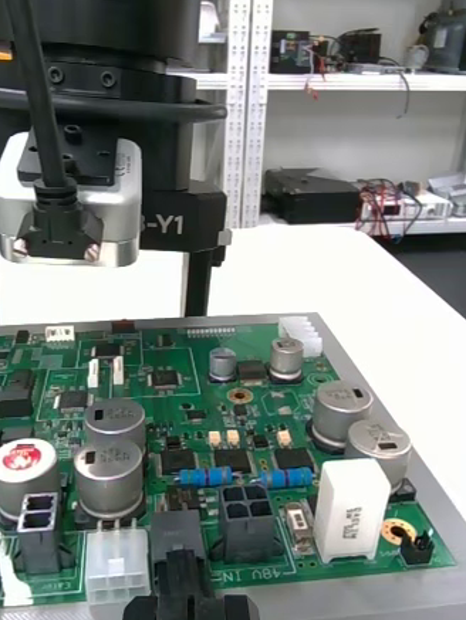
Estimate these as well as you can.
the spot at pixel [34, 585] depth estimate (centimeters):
13
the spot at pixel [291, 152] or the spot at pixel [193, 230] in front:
spot at pixel [193, 230]
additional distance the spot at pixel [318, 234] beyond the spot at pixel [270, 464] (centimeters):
70
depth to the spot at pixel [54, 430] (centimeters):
18
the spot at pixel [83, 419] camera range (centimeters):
19
